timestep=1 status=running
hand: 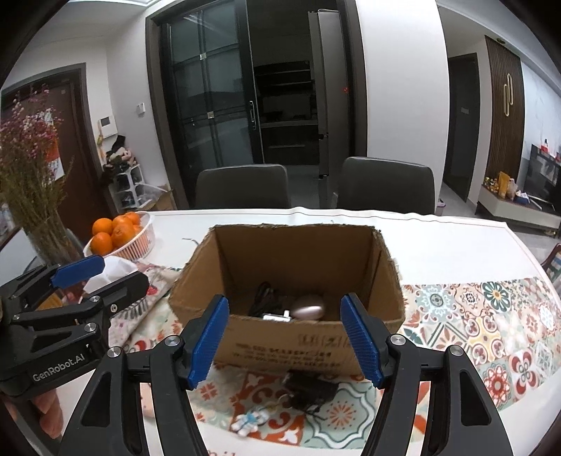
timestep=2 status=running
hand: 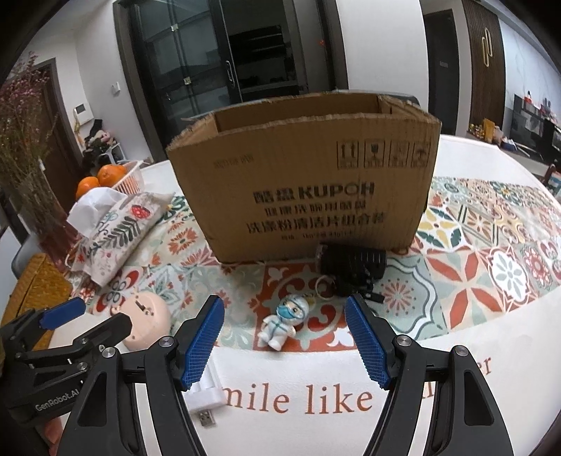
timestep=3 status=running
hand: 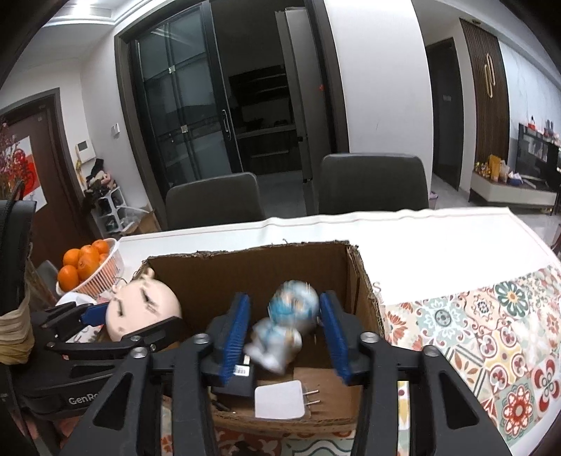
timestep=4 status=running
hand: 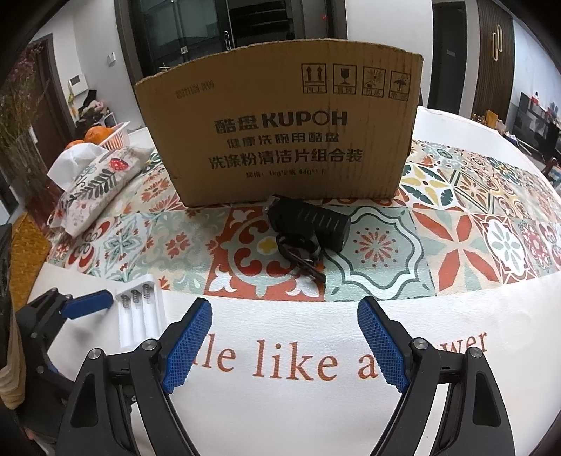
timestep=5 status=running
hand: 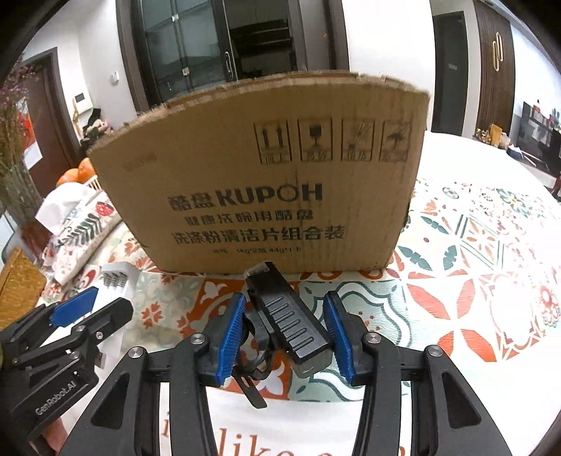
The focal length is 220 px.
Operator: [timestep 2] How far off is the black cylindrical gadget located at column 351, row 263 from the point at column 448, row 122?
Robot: Straight line: 129.5 in.
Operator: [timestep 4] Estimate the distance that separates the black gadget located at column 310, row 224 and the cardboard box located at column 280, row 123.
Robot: It comes to 3.2 in.
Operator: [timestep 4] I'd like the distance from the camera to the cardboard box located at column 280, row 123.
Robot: It's roughly 5.7 in from the lens.
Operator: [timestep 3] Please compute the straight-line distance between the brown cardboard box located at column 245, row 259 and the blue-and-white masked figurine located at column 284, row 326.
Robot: Somewhere around 4.4 in.
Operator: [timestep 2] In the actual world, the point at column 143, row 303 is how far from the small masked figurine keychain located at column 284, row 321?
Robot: Estimated: 5.7 in.
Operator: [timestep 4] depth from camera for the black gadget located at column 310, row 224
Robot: 6.2 in.
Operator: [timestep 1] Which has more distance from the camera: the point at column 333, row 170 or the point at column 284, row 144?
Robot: Farther: the point at column 284, row 144
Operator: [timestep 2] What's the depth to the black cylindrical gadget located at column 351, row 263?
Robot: Around 7.6 in.
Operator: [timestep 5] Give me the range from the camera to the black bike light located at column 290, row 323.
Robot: It's about 3.7 in away.
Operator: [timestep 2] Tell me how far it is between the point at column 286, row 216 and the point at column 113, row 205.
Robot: Best guess: 12.7 in.
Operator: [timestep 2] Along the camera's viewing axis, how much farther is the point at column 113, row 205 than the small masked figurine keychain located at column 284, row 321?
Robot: About 4.8 in further away.
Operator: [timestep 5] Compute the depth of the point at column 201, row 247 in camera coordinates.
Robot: It's roughly 6.6 in from the lens.
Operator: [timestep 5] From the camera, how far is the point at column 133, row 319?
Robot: Looks like 6.7 in.
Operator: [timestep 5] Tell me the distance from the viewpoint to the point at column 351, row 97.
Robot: It's about 3.1 in away.
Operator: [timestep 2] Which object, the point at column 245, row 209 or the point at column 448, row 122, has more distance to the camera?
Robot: That would be the point at column 448, row 122.
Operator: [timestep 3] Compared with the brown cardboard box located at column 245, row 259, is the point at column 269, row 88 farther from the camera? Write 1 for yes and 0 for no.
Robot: 1
